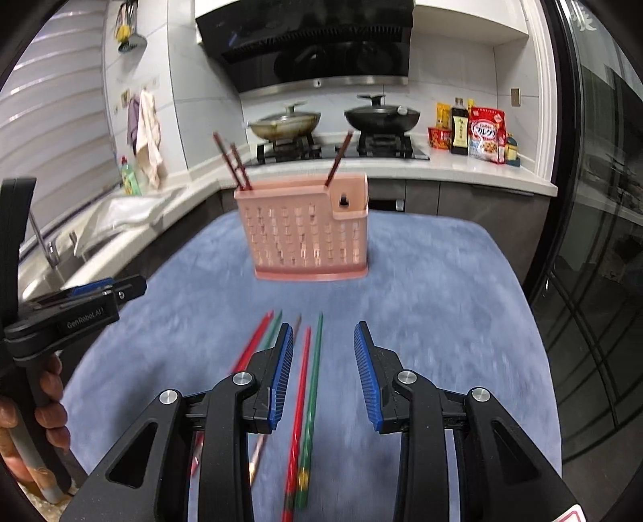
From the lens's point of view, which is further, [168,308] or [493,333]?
[168,308]

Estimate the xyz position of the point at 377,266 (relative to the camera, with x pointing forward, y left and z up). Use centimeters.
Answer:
(40.6, -8.9, 0.6)

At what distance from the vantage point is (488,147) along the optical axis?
80.5 centimetres

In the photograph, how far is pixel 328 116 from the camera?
1.156 m

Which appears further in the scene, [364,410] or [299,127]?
[299,127]

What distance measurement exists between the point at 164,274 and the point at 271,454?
418 millimetres

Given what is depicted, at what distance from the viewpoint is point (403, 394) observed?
7.4cm

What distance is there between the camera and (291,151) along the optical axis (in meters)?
0.996

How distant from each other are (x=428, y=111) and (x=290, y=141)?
0.751 metres

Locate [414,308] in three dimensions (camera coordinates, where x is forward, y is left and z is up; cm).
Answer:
(32.3, -12.5, -5.3)

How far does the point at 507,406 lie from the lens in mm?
185

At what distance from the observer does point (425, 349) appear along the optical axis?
0.267 metres

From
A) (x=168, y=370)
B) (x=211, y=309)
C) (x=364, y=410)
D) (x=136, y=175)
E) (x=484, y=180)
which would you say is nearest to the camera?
(x=364, y=410)

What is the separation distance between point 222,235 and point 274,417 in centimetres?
54.5

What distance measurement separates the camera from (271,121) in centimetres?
85.9

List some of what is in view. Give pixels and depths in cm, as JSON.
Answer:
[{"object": "pink perforated utensil holder", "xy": [307, 233], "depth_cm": 34.7}, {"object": "blue cloth", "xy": [434, 304], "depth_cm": 32.4}]

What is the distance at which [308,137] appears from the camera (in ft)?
3.512

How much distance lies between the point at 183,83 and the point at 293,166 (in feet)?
2.079
